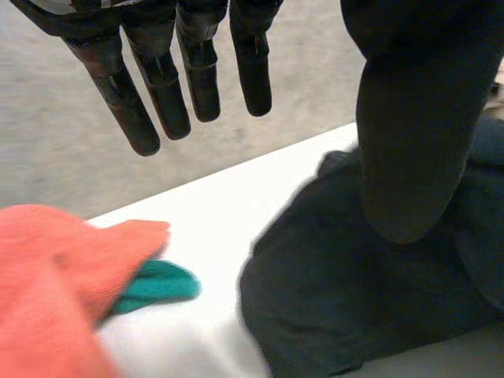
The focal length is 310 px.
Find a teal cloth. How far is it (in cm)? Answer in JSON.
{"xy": [160, 281], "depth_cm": 29.9}
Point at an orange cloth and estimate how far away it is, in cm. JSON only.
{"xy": [65, 268], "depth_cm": 28.2}
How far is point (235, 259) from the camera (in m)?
0.342
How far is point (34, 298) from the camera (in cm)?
24.7
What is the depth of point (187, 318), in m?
0.267
